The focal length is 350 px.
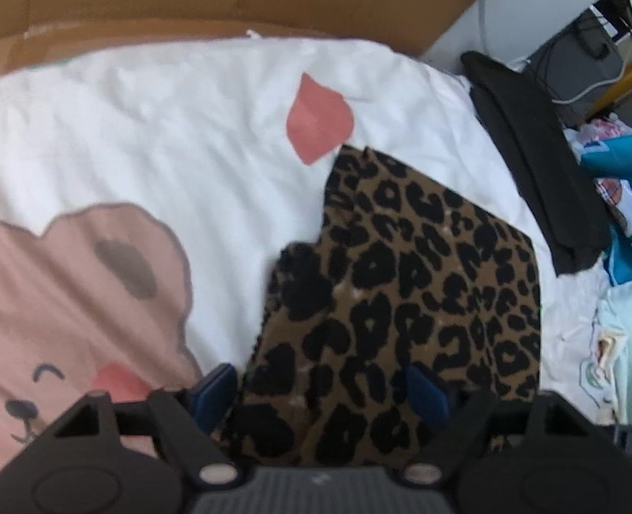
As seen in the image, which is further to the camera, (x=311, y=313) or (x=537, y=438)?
(x=311, y=313)

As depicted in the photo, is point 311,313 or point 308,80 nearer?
point 311,313

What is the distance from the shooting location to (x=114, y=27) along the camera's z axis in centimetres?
22.5

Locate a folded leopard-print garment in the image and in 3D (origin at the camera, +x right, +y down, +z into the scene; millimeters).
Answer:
[409,296], at (45, 19, 165)

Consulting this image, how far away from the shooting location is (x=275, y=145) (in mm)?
216

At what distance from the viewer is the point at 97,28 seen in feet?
0.712

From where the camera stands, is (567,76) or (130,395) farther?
(567,76)

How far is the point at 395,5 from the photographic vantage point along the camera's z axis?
0.297 metres

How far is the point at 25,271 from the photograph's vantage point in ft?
0.399

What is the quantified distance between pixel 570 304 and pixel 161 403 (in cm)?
41.6

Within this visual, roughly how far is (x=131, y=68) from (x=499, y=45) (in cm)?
44.7

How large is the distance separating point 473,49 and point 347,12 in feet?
0.619

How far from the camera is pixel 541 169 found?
0.330 m

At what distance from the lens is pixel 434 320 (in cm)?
16.7

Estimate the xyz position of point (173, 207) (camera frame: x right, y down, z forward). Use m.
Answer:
(-0.074, -0.027, 0.170)

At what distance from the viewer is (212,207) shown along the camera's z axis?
18.0 cm

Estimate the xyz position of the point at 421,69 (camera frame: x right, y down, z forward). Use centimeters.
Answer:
(10.7, -19.6, 31.2)

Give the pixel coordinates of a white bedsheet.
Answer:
(192, 135)

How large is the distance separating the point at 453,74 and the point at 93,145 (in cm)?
45.0

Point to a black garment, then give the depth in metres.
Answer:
(541, 168), 0.330 metres
